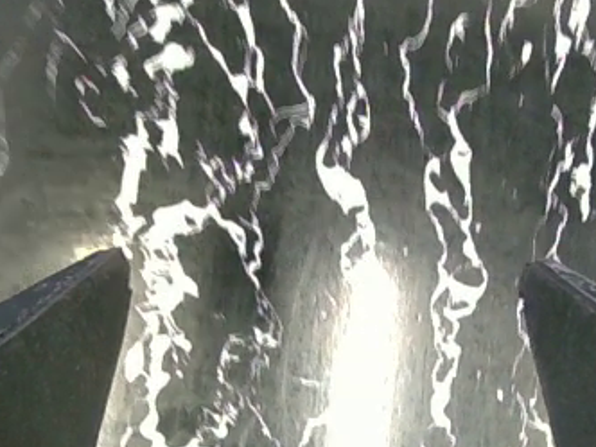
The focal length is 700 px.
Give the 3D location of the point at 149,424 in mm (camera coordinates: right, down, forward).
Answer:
(-67, 92, 329)

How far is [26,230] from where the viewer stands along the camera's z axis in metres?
0.327

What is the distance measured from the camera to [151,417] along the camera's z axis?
0.330 m

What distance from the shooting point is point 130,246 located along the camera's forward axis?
332 mm

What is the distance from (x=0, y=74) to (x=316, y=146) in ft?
0.497

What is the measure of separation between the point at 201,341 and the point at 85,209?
82 mm

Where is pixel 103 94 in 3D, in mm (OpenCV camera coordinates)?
(-92, -61, 333)

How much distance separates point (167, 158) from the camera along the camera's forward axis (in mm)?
335

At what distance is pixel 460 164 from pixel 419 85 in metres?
0.045

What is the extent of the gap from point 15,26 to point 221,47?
0.096 meters

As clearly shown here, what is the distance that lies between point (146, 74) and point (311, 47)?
81 mm

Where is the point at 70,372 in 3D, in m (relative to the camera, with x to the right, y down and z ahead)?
(-0.036, 0.024, 0.116)

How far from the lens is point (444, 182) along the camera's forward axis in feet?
1.143

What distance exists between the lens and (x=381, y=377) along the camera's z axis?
0.341 m

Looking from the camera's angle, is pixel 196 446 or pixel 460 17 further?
pixel 460 17

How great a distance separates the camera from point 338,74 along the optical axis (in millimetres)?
345

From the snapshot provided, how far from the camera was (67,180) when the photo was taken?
33.0 centimetres

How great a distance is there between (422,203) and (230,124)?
0.102m

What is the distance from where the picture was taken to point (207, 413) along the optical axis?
0.332 meters
